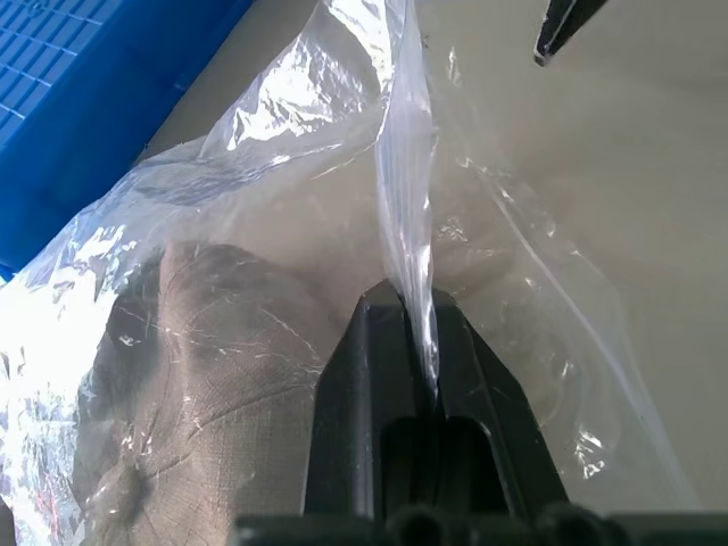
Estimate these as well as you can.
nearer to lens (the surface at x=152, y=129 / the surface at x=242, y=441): The surface at x=242, y=441
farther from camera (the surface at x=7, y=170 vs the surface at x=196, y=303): The surface at x=7, y=170
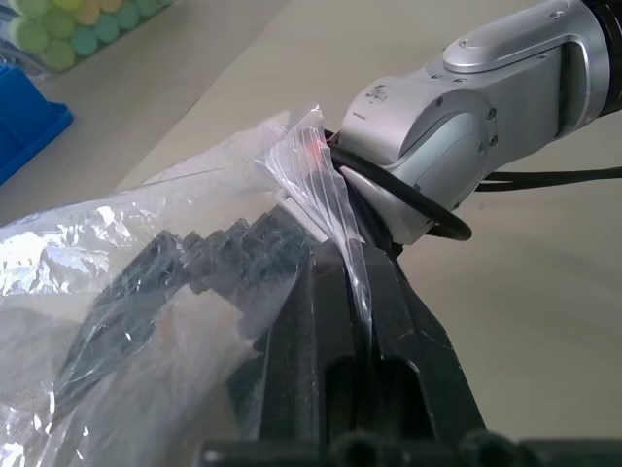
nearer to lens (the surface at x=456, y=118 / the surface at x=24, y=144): The surface at x=456, y=118
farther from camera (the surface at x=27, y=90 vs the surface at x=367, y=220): The surface at x=27, y=90
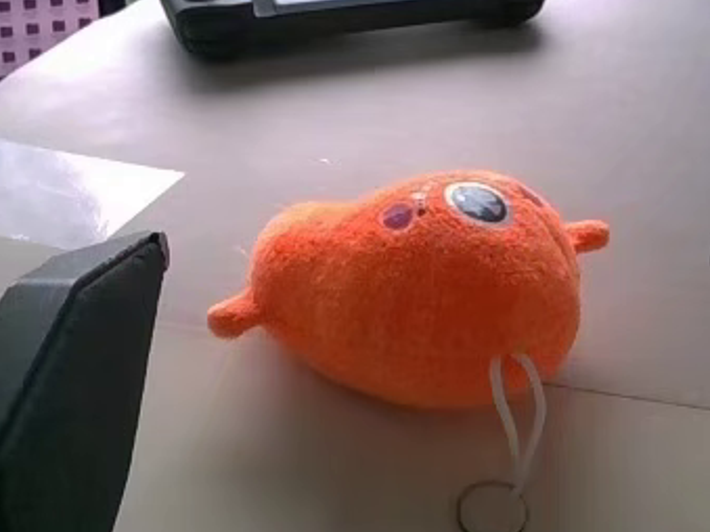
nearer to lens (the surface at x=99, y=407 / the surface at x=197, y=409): The surface at x=99, y=407
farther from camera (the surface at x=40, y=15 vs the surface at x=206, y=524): The surface at x=40, y=15
